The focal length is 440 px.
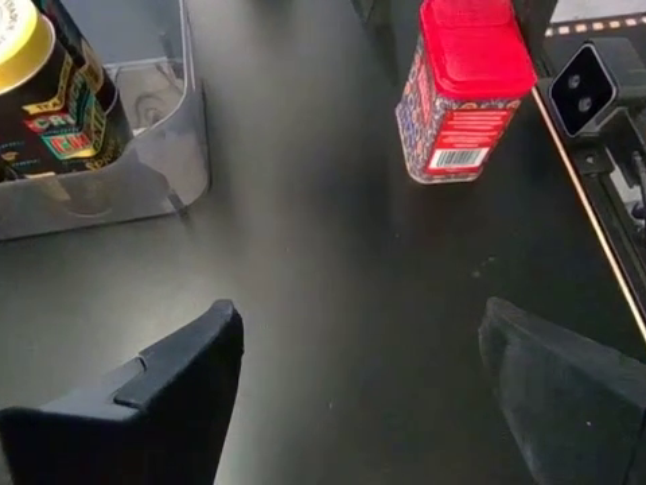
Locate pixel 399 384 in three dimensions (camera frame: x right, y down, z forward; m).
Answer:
(0.039, 0.072, 0.221)

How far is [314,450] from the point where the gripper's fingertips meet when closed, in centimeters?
12.7

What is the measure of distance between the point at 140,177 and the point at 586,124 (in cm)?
25.6

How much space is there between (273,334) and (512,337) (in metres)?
0.159

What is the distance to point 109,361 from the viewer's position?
0.731 feet

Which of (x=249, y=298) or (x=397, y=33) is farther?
(x=397, y=33)

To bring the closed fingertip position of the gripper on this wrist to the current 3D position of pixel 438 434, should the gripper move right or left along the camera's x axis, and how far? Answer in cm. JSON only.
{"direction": "right", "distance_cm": 4.7}

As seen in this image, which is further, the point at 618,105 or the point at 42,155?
the point at 618,105

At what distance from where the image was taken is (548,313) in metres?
0.238

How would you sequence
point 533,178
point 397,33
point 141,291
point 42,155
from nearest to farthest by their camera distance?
point 42,155, point 141,291, point 533,178, point 397,33

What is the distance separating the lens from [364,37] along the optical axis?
32.4 cm

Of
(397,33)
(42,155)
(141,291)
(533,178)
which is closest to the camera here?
(42,155)

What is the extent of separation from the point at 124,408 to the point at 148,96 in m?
0.282

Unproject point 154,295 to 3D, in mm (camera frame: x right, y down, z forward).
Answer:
(-93, 29, 238)

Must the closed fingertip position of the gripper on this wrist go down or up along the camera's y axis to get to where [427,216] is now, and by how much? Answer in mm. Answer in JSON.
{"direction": "up", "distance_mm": 36}

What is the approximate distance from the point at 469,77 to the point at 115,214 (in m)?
0.200

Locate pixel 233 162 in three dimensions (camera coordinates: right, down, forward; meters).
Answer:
(-0.057, -0.051, 0.276)

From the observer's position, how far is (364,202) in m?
0.265

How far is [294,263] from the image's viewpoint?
24.8 centimetres

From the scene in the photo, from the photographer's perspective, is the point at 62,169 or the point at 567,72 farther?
the point at 567,72

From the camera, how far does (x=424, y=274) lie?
24.6cm

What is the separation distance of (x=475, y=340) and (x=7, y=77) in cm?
24.0

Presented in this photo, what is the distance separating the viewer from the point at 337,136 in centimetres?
28.6

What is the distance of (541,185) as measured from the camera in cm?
27.2

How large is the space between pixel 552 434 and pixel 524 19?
0.209 m

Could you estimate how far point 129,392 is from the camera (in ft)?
0.201

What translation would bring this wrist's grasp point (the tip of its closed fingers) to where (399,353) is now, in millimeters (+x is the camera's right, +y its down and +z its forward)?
(30, 38, 118)
